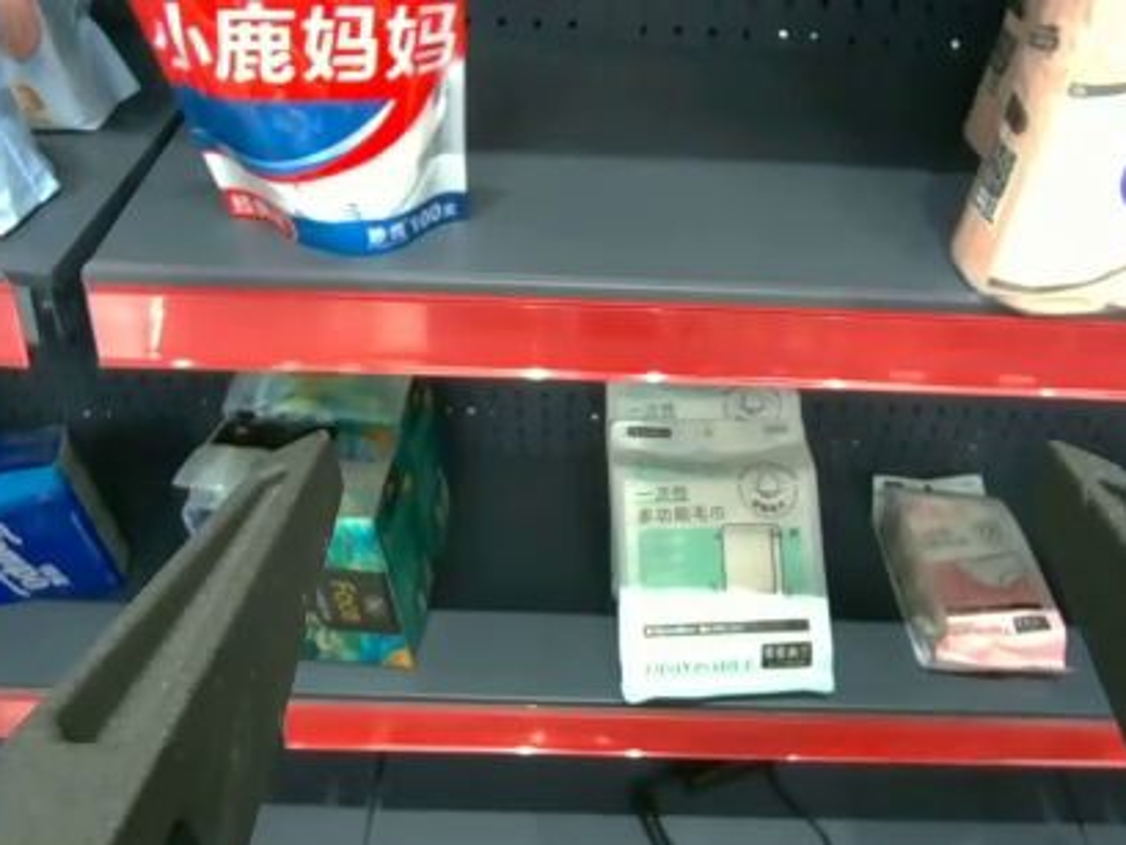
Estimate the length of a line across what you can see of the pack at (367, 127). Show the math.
Real size ≈ 12.6 cm
Edges: (191, 127), (463, 127)
Size in pixels = 463 − 191 = 272 px
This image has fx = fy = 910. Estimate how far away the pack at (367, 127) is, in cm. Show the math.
Distance from the camera = focal length × real size ÷ size in pixels = 910 × 12.6 ÷ 272 = 42.2 cm
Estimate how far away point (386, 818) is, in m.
0.98
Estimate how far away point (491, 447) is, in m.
0.85
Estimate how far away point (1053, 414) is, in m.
0.83
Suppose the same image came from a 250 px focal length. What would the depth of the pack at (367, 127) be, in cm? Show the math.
Distance from the camera = focal length × real size ÷ size in pixels = 250 × 12.6 ÷ 272 = 11.6 cm
